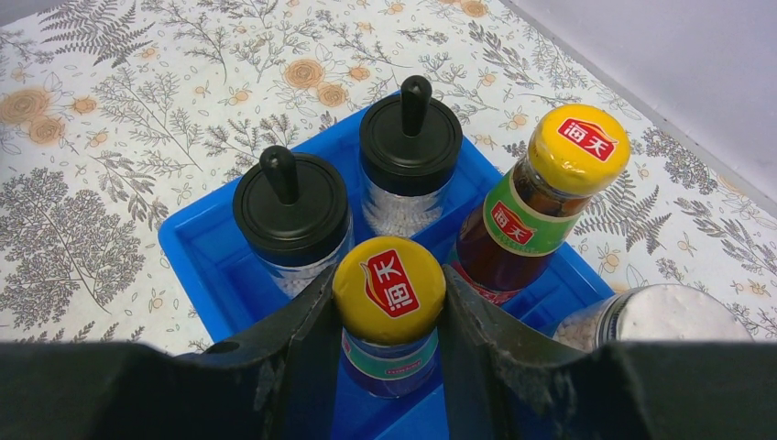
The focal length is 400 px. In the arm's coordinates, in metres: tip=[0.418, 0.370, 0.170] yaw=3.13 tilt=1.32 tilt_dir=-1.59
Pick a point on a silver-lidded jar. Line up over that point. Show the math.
Silver-lidded jar: at (655, 316)
Going straight down, the gripper lands at: (390, 273)
Offset right in the image ≈ 0.102 m
Offset up in the image ≈ -0.015 m
Image right, in the arm's axes = (cos(yaw), sin(yaw)) = (cos(3.13), sin(3.13)) = (-1.000, 0.012)
Image up, in the arm's axes = (-sin(yaw), cos(yaw)) = (-0.012, -1.000)
Move = offset right × image right + offset up × image up = 0.102 × (-1.000, 0.012) + (-0.015) × (-0.012, -1.000) = (-0.102, 0.016) m
Target = tip + move = (0.418, 0.370) + (-0.102, 0.016) = (0.316, 0.386) m
Length of the move = √((-0.102)² + 0.016²) = 0.103 m
Lined up before the move (within 0.02 m)? 0.103 ≥ 0.02, so no
